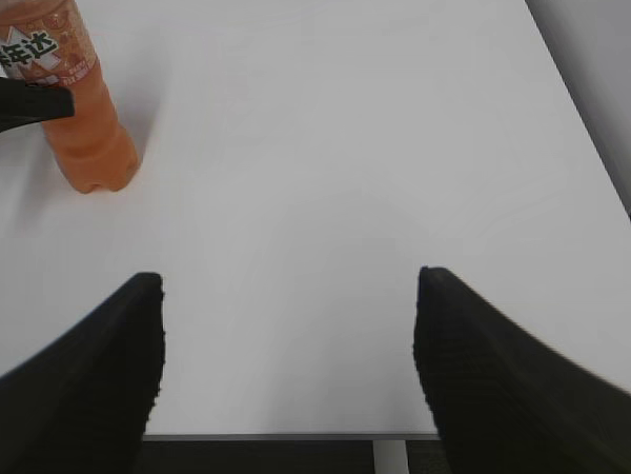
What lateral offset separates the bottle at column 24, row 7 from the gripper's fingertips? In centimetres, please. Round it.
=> My estimate is 16 centimetres to the left.
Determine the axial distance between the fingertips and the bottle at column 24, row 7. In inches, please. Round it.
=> 10 inches along the approach axis.
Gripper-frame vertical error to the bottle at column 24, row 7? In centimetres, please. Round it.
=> Move 5 centimetres up.
